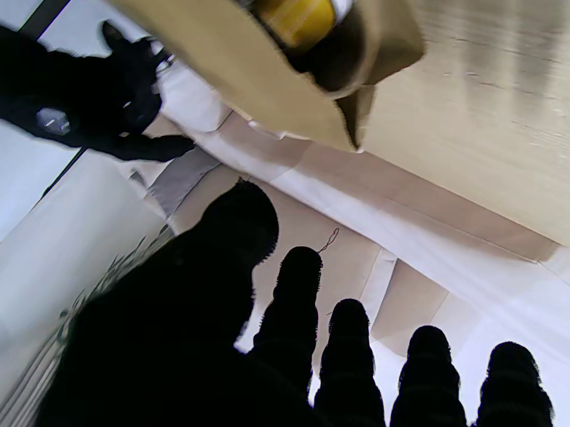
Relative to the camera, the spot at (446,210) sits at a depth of 48.4 cm.
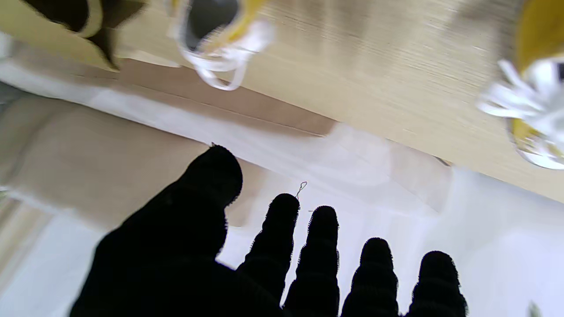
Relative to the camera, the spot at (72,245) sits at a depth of 43.7 cm.
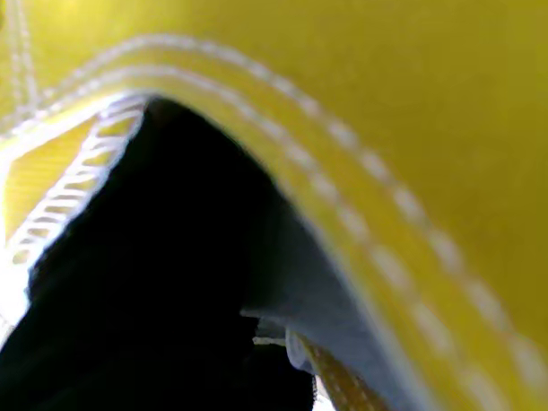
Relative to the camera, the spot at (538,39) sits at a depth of 5.4 cm.
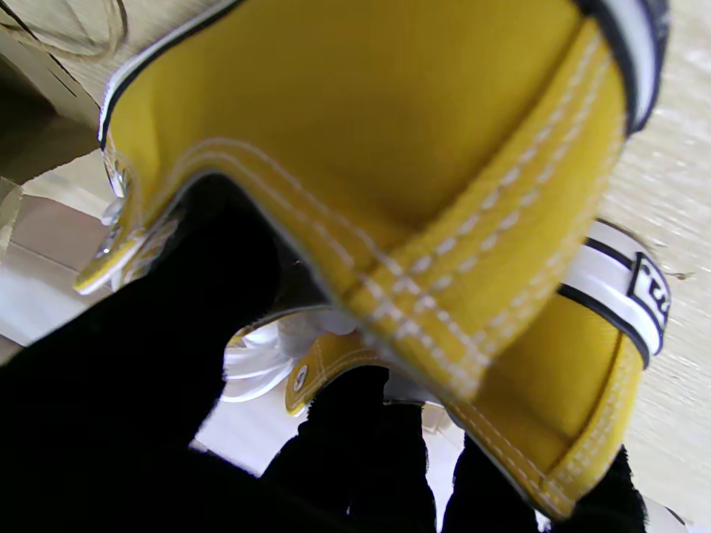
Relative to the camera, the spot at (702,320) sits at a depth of 13.0 cm.
